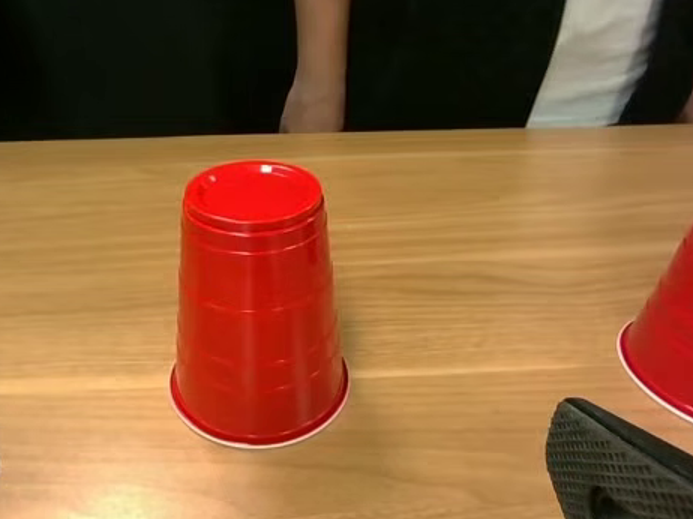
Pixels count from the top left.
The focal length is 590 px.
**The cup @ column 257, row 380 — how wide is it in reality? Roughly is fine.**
3 inches wide.

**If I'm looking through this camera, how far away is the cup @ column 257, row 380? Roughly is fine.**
10 inches, roughly.

